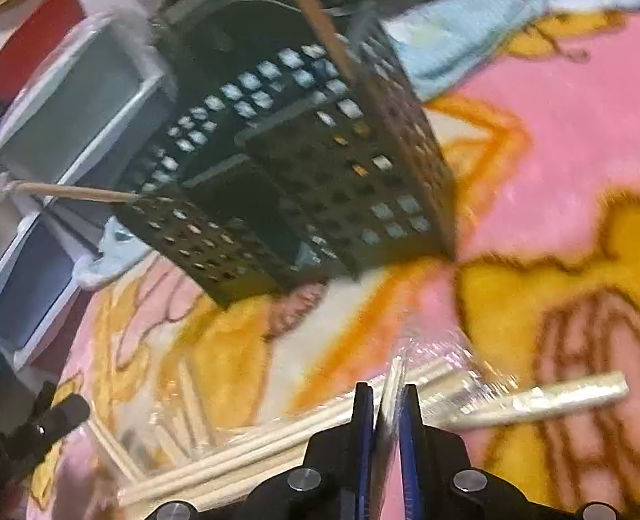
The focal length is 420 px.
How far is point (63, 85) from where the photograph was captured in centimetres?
60.5

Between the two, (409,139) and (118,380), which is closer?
(409,139)

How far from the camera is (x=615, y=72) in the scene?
0.730ft

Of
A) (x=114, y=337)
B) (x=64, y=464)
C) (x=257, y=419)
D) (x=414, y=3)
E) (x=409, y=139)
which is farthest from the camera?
(x=414, y=3)

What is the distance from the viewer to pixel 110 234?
1.788 ft

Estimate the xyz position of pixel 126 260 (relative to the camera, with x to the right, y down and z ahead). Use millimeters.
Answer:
(-238, -4, 477)

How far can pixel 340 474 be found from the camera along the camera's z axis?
3.09 inches

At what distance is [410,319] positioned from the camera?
0.650 ft

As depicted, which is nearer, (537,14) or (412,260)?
(412,260)

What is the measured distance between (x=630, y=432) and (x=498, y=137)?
0.20 meters

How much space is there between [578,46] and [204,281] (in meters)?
0.34

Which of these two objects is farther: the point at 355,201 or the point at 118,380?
the point at 118,380

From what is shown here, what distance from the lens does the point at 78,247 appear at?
2.663 ft

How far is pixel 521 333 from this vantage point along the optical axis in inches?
6.31

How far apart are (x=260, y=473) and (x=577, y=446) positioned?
5.29 inches

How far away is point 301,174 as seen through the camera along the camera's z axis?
7.44 inches

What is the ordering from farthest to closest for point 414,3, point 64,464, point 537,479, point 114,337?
point 414,3
point 114,337
point 64,464
point 537,479

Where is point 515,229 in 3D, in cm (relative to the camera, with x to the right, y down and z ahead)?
(9.6, -1.6, 19.2)

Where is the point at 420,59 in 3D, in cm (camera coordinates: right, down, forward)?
(8.6, -18.7, 35.0)

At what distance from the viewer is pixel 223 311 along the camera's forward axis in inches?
11.64

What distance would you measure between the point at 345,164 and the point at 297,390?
116mm

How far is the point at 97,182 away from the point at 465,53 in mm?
702

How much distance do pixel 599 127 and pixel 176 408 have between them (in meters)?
0.32
